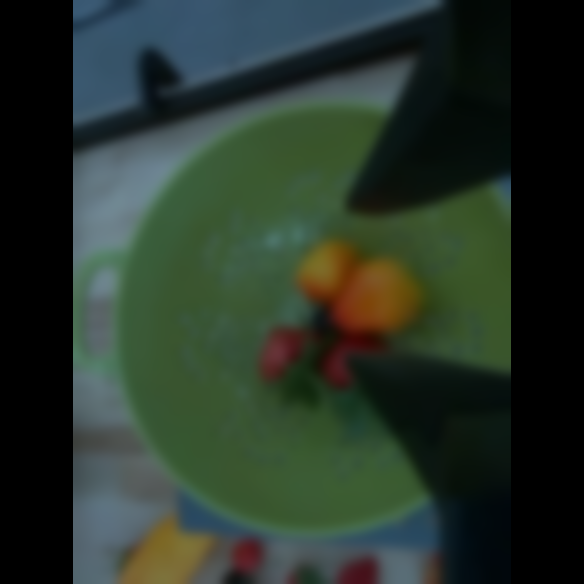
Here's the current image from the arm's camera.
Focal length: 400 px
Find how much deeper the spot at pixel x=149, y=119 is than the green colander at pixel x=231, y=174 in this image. 262 mm.
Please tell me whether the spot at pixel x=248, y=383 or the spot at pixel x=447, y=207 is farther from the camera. The spot at pixel x=248, y=383.
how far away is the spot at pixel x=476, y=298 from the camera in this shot 139 mm.
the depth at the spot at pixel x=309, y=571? 299 mm.
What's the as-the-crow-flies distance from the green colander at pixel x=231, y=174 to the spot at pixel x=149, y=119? 322 mm.
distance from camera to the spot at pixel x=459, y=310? 148 mm.
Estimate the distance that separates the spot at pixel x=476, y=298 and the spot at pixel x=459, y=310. 10 mm.
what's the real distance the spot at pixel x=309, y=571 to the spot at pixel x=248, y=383 218 mm.
